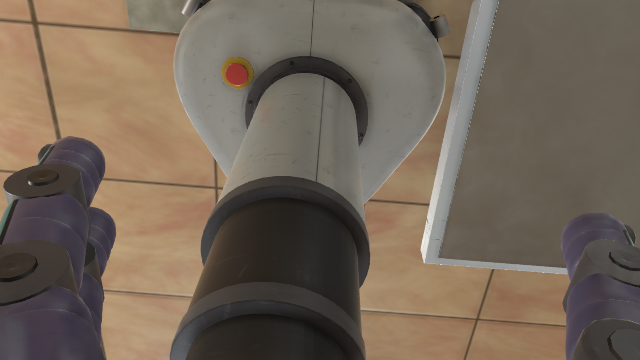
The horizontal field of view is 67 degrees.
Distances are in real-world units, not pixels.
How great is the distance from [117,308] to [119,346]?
14.7cm

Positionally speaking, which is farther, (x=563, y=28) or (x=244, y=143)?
(x=563, y=28)

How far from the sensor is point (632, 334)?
6.2 cm

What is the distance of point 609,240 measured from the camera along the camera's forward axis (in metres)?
0.083

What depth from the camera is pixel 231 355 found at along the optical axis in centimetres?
27.4

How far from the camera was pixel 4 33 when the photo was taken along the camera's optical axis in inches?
37.37

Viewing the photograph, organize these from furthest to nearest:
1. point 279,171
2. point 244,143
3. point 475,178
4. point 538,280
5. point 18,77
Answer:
point 538,280 > point 18,77 > point 475,178 > point 244,143 > point 279,171

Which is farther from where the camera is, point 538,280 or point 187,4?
point 538,280

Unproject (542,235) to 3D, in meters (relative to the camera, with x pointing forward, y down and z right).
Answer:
(0.937, 0.108, 0.432)

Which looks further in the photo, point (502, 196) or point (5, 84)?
point (5, 84)

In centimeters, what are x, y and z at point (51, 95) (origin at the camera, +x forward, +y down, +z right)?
(100.9, -17.7, -56.2)

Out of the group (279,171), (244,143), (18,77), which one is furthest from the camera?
(18,77)

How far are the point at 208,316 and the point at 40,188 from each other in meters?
0.247

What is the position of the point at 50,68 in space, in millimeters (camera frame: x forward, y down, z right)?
(981, -227, -548)

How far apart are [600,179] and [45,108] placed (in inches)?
43.80

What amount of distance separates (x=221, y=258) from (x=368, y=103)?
17.06 inches

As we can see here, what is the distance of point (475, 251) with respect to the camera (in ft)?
3.149

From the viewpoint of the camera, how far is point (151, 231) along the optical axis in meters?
1.170

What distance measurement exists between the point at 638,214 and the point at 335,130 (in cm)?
70.0

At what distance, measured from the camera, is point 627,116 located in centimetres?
81.9

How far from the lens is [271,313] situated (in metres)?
0.300

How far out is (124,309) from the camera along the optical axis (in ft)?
4.261

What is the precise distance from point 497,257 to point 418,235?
0.730 ft
